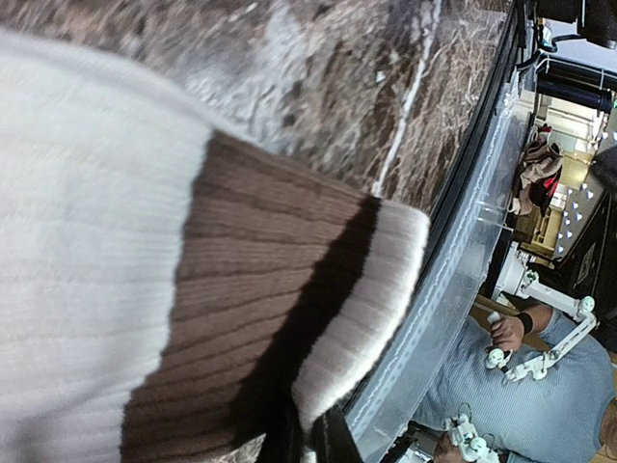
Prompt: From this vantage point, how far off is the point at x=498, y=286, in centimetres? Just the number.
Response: 82.7

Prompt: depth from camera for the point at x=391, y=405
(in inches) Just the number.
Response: 11.1

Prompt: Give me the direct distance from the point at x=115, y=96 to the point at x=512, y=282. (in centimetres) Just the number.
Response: 101.3

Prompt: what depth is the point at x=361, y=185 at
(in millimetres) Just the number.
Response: 105

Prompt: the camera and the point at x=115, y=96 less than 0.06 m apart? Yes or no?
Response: yes

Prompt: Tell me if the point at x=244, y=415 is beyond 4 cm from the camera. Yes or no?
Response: yes

